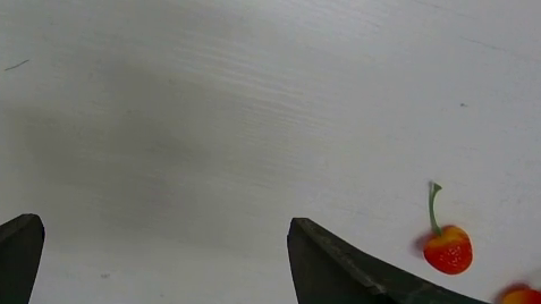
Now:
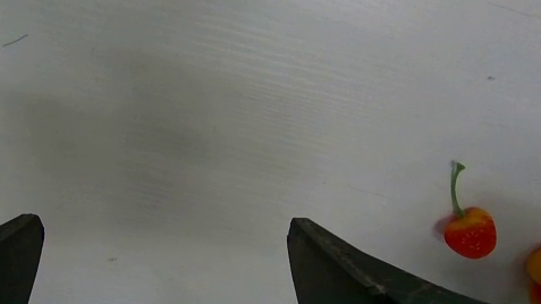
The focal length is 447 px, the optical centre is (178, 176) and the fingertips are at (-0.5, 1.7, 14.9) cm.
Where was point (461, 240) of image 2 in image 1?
[440, 257]
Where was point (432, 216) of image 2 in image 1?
[412, 233]
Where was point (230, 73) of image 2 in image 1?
[222, 96]
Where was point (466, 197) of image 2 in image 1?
[443, 216]
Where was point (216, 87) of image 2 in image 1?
[208, 109]
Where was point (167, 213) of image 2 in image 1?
[162, 226]
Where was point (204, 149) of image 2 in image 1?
[199, 163]
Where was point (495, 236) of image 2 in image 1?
[471, 253]
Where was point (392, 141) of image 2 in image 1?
[374, 162]
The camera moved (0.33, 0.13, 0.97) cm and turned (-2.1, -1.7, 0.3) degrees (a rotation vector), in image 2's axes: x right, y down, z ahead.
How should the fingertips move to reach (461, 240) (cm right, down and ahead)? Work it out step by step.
Match in image 1: (440, 257)
Lens distortion: small
Without the rotation = (440, 257) rotated by (2.1, 1.7, -0.3) degrees = (457, 240)
Disparity in x = 457 - 461 = -4 px, too small to triangulate
Estimated depth ~ 23.8 cm
Right of the camera ~ 15.3 cm
Down from the camera ~ 3.4 cm
Offset = (right, down, depth) - fingertips = (15.3, 3.4, 23.8) - (-0.5, 1.7, 14.9) = (15.8, 1.7, 8.9) cm
Would closing now pinch that exact spot? no
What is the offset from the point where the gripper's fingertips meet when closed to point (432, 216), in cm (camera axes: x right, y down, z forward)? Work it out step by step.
Match in image 1: (412, 233)
Lens distortion: small
Without the rotation = (412, 233) rotated by (2.1, 1.7, -0.3) degrees = (428, 216)
Disparity in x = 428 - 432 = -4 px, too small to triangulate
Estimated depth ~ 24.8 cm
Right of the camera ~ 14.3 cm
Down from the camera ~ 2.2 cm
Offset = (right, down, depth) - fingertips = (14.3, 2.2, 24.8) - (-0.5, 1.7, 14.9) = (14.8, 0.5, 9.9) cm
Would closing now pinch that exact spot? no
